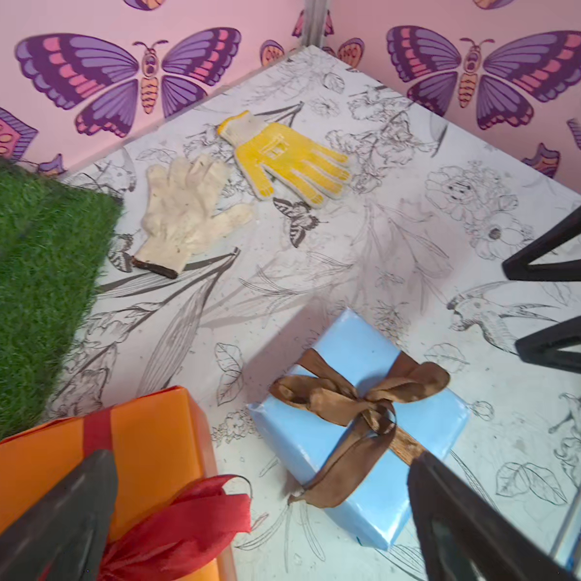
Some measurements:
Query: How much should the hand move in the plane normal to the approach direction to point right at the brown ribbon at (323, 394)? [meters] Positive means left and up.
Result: (-0.04, -0.09)
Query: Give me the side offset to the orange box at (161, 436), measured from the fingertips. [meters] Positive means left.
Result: +0.07
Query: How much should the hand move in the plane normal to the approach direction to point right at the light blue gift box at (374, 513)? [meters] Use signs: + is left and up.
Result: (-0.08, -0.16)
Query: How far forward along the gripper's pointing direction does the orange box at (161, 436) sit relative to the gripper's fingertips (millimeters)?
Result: 99
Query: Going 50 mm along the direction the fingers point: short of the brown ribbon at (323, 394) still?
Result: yes
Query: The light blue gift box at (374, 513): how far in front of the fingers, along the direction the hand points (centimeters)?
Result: 8
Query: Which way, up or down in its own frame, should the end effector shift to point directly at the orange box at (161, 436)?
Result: down
